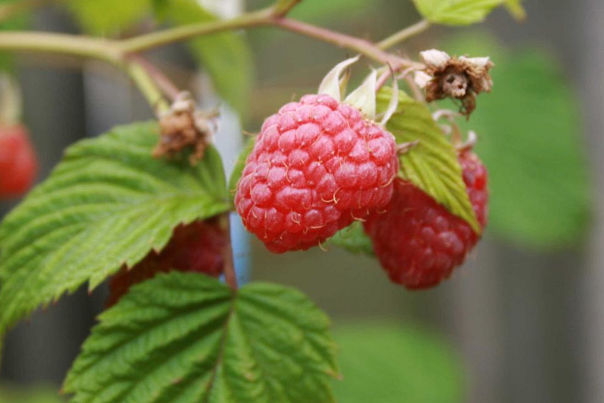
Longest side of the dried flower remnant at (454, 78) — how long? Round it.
about 1 centimetre
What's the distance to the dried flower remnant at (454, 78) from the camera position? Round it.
about 15 centimetres
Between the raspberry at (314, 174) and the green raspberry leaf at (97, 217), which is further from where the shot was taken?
the green raspberry leaf
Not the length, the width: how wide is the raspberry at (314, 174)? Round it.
about 2 centimetres
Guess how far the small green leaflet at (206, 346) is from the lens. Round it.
about 17 centimetres
